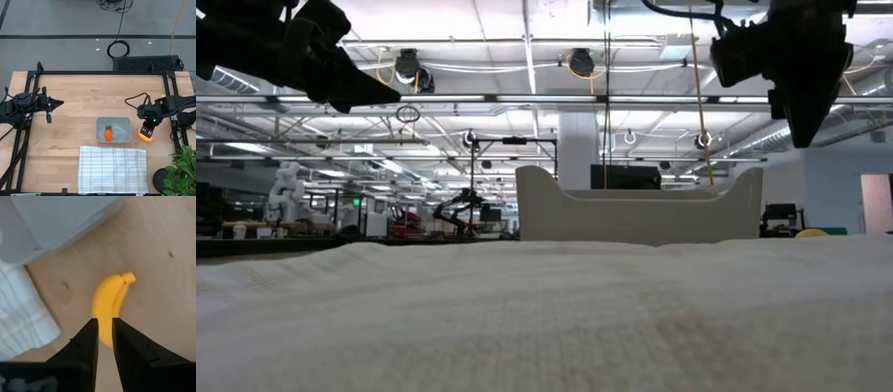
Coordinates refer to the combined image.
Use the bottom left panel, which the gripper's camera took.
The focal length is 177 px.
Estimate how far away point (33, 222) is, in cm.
21.4
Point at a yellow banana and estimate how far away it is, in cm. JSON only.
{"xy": [111, 302], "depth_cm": 18.7}
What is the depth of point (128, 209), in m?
0.187
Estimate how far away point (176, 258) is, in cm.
18.8
